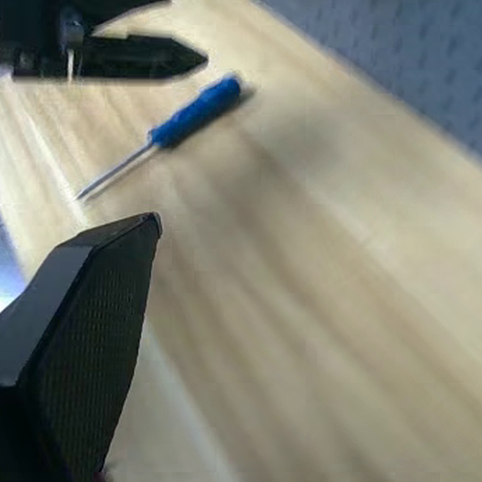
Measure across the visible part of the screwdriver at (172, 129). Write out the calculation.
Physical size ≈ 14.9 cm
Edge pixels: (77, 194), (239, 84)
Size in pixels = √((239 − 77)² + (194 − 84)²) = 196 px
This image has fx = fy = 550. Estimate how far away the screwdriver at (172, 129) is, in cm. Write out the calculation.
Distance = focal length × physical size / size in pixels = 550 × 14.9 / 196 = 41.8 cm
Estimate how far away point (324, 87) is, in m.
0.439
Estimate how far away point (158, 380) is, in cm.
30.6
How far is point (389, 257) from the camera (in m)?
0.334
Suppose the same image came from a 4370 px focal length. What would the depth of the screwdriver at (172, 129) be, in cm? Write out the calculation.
Distance = focal length × physical size / size in pixels = 4370 × 14.9 / 196 = 332.2 cm
